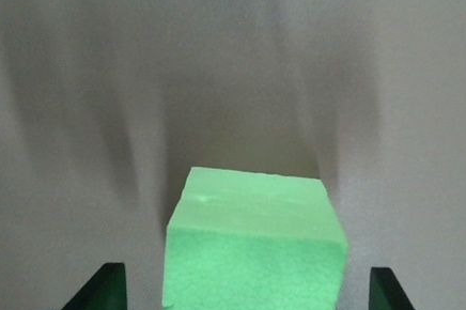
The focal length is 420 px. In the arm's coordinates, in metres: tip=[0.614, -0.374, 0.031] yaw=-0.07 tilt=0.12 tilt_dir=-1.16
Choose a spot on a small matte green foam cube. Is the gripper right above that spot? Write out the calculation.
Small matte green foam cube: pixel (255, 256)
Going straight down, the gripper lands at: (248, 288)
Offset right in the picture ≈ 0.004 m
Offset up in the picture ≈ 0.026 m
Picture right, in the arm's axes = (cos(yaw), sin(yaw)) = (cos(-0.07), sin(-0.07)) = (0.998, -0.070)
Picture up, in the arm's axes = (-sin(yaw), cos(yaw)) = (0.070, 0.998)
Move = offset right · picture right + offset up · picture up = 0.004 · (0.998, -0.070) + 0.026 · (0.070, 0.998) = (0.006, 0.026) m
New position = tip + move = (0.614, -0.374) + (0.006, 0.026) = (0.620, -0.348) m
Length of the move = √(0.006² + 0.026²) = 0.027 m
Lined up (within 0.02 m)? 0.027 ≥ 0.02, so no
